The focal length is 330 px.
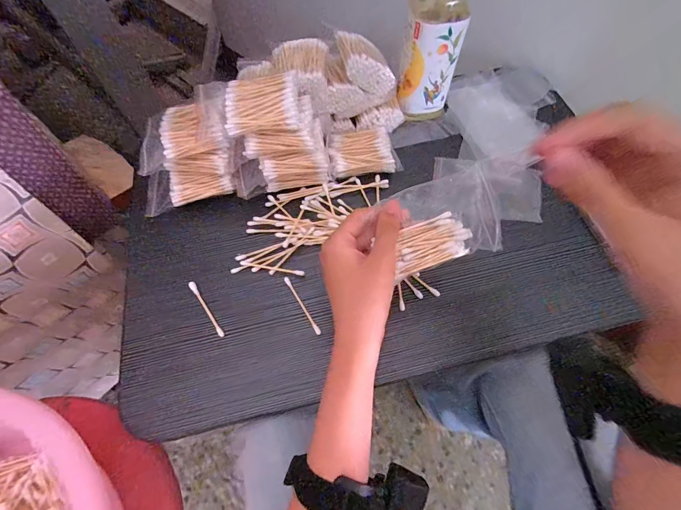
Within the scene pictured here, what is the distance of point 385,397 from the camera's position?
2.416 ft

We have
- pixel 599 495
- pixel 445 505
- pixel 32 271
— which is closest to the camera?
pixel 599 495

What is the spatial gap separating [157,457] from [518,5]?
68.9 cm

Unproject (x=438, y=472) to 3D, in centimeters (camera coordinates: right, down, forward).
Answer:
(20.0, 44.6, 67.7)

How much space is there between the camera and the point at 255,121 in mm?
320

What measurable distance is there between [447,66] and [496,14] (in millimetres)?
181

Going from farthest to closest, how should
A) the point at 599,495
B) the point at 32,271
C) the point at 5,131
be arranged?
the point at 32,271 > the point at 5,131 > the point at 599,495

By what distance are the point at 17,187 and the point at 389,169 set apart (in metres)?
0.407

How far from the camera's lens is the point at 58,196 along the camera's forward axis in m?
0.396

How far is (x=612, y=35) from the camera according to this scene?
33.6 cm

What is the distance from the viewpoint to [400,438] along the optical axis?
707mm

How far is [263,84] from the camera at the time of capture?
32.8cm

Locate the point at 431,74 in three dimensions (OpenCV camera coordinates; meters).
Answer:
(0.106, -0.210, 0.384)

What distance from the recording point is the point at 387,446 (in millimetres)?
701

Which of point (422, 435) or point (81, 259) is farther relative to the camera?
point (422, 435)

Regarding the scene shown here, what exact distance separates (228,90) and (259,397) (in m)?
0.321

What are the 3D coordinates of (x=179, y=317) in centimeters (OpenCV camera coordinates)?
(-17.7, 6.9, 36.3)

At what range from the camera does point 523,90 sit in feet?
1.453

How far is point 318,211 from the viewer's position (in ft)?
1.222

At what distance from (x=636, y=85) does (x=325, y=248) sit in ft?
1.136

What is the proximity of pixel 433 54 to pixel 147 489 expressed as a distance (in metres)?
0.535

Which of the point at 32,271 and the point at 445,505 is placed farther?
the point at 445,505

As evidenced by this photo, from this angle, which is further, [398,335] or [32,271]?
[32,271]
